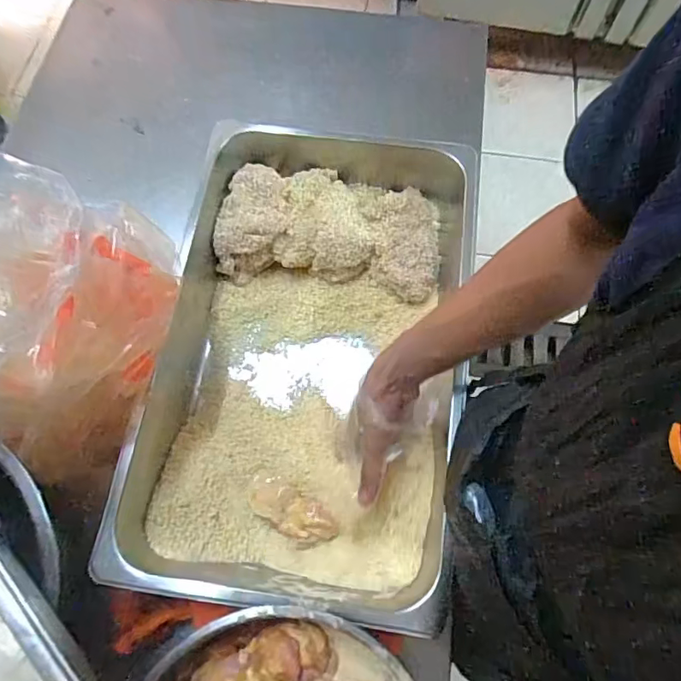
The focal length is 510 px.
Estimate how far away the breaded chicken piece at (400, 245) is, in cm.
63.5
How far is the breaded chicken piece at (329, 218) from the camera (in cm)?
64.4
